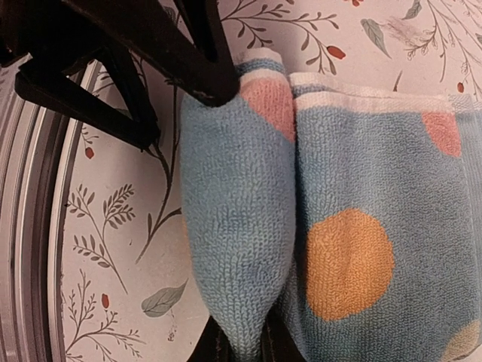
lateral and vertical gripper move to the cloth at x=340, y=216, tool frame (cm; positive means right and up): [3.5, 3.6]
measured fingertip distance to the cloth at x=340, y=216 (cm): 5.2
